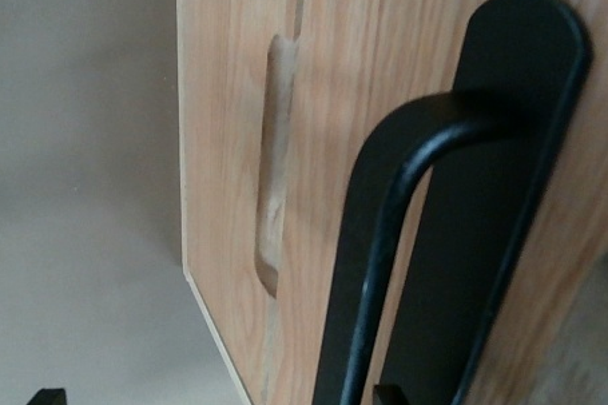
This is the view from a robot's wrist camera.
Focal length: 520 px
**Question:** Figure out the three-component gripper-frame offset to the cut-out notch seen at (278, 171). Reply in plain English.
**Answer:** Head 2.3 cm right, 5.4 cm up and 7.8 cm forward.

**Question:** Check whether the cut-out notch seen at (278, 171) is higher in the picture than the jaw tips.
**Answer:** Yes.

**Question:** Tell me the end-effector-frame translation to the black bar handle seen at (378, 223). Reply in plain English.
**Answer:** 4.0 cm right, 5.5 cm up and 3.8 cm back to get there.

